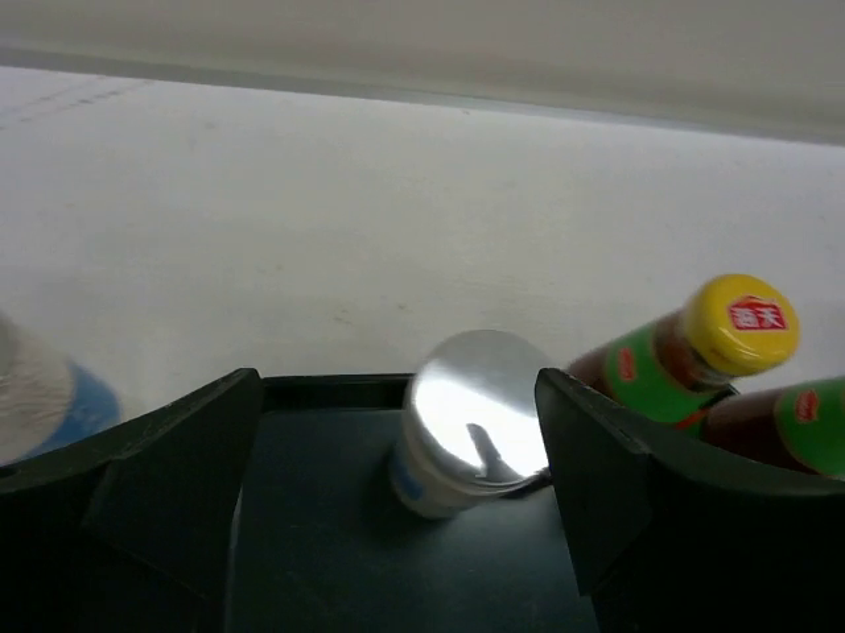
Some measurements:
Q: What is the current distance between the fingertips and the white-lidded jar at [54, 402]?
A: I estimate 16.3 cm.
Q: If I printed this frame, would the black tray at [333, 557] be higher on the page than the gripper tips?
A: No.
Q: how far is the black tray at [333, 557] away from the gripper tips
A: Roughly 18.9 cm.
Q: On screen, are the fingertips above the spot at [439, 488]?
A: Yes.
